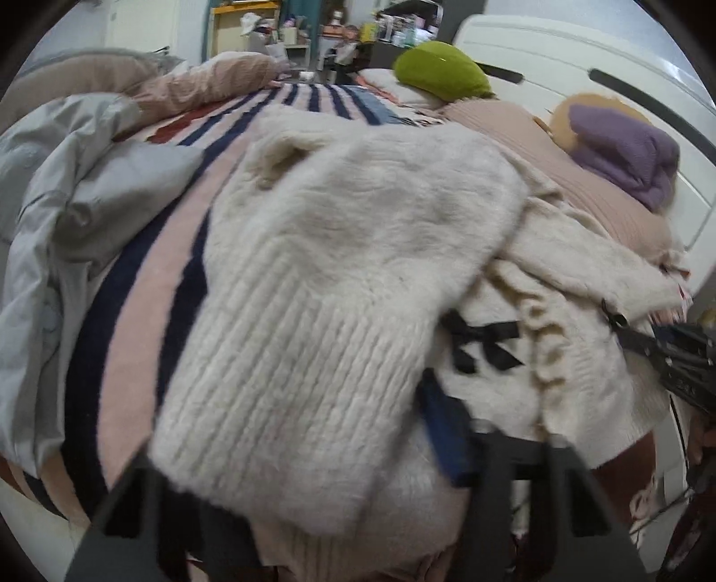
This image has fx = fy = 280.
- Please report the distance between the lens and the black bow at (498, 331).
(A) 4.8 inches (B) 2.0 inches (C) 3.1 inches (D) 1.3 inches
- (A) 4.8 inches
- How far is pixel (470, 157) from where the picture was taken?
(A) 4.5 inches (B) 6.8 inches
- (B) 6.8 inches
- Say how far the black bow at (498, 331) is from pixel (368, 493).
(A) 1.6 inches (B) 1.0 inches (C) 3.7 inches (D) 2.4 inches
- (C) 3.7 inches
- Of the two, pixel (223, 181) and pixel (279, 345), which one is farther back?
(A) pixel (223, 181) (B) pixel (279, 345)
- (A) pixel (223, 181)
